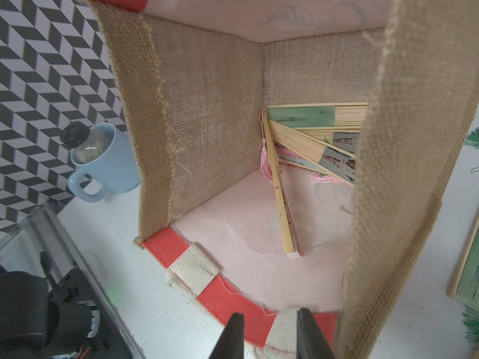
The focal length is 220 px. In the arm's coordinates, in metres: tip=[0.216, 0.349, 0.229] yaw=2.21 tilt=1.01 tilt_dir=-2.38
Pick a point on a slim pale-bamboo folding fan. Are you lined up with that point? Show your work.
Slim pale-bamboo folding fan: at (476, 273)
Going straight down, the gripper lands at: (280, 330)
Offset right in the image ~ 0.236 m
Offset up in the image ~ 0.055 m
Image right, in the arm's axes = (cos(yaw), sin(yaw)) = (cos(2.21), sin(2.21)) = (-0.597, 0.803)
Image up, in the arm's axes = (-sin(yaw), cos(yaw)) = (-0.803, -0.597)
Move = offset right * image right + offset up * image up = 0.236 * (-0.597, 0.803) + 0.055 * (-0.803, -0.597) = (-0.185, 0.157) m
Goal = tip + move = (0.216, 0.349) + (-0.185, 0.157) = (0.031, 0.506) m
Distance to move = sqrt((-0.185)**2 + 0.157**2) = 0.243 m
Lined up (within 0.02 m)? 0.243 >= 0.02, so no
